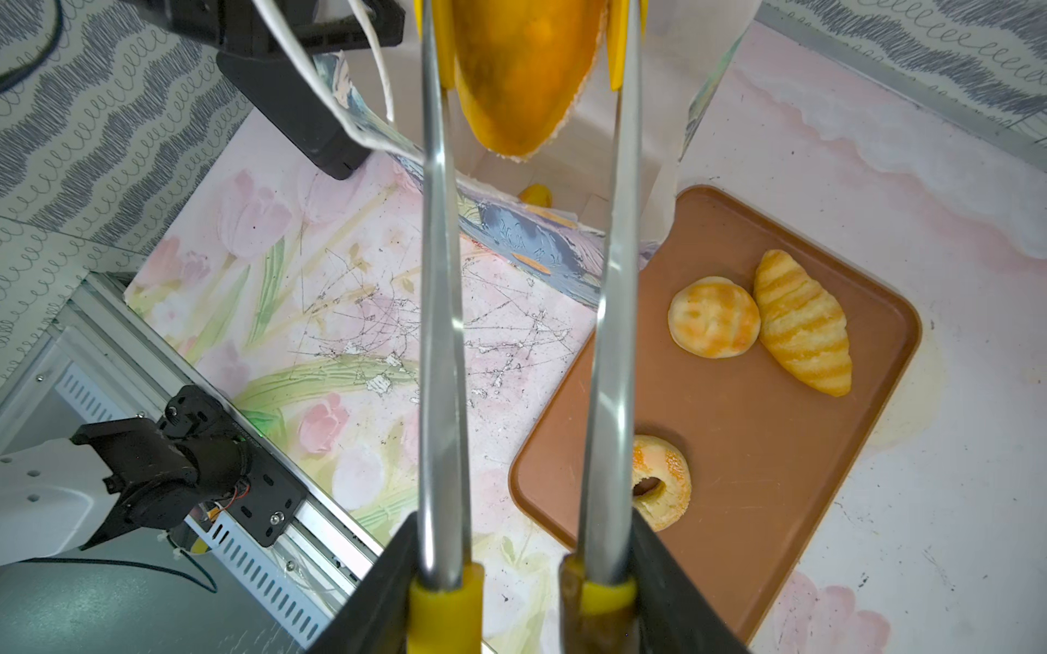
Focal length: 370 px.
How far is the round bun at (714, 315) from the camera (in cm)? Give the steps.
Physical size: about 7.5 cm
Opposite edges: (714, 276), (714, 358)
Size in pixels = 358 - 276 = 82 px
Depth = focal length * physical size / size in pixels = 370 * 7.5 / 82 = 33.8 cm
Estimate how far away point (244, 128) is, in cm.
47.9
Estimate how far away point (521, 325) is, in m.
0.41
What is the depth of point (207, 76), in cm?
46.5
